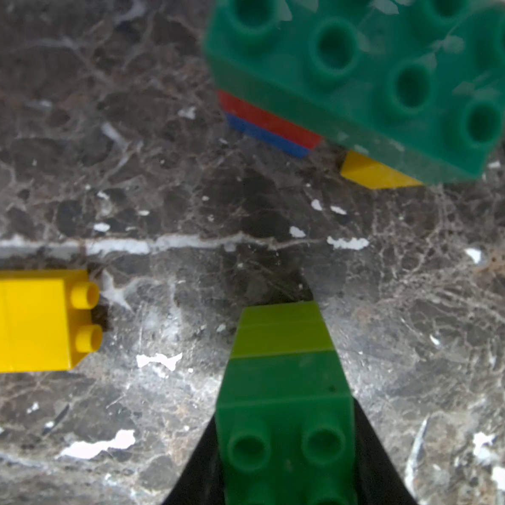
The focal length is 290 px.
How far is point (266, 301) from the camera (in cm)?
12.2
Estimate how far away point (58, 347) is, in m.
0.10
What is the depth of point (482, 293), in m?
0.13
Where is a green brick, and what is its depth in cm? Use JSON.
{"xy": [401, 83], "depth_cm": 5.7}
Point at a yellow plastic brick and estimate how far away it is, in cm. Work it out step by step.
Pixel: (18, 316)
Opposite edges: (19, 271), (24, 371)
Apparent span = √((24 − 19)² + (371 − 271)²) = 100 px
True span ≈ 3.3 cm
Distance = focal length × true span ÷ apparent span = 290 × 3.3 ÷ 100 = 9.6 cm
